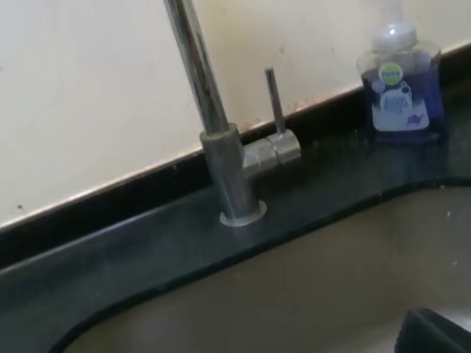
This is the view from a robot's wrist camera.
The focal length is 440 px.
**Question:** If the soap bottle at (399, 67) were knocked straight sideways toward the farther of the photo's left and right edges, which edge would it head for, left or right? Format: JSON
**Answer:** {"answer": "left"}

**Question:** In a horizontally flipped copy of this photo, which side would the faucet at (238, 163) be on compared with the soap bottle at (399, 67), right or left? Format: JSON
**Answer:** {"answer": "right"}

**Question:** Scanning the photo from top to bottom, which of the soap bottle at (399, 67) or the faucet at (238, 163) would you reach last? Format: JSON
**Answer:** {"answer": "the faucet"}

